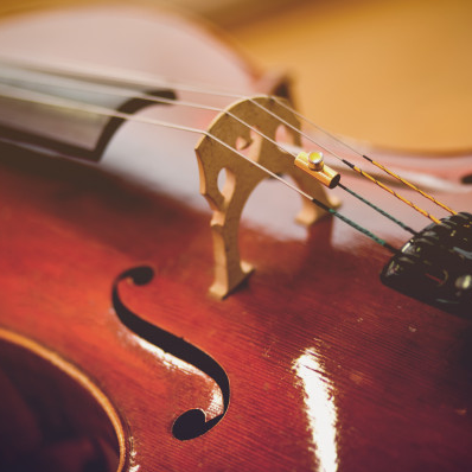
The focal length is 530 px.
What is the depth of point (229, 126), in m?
0.21
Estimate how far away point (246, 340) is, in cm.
21.7
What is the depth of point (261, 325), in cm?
22.1
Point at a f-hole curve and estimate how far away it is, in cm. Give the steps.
Position in the image: (177, 350)
Endpoints: (123, 272), (215, 425)
Apparent size = √((215 − 123)² + (425 − 272)²) = 179 px
Actual size ≈ 7.5 cm
Depth = focal length × actual size ÷ apparent size = 530 × 7.5 ÷ 179 = 22.2 cm
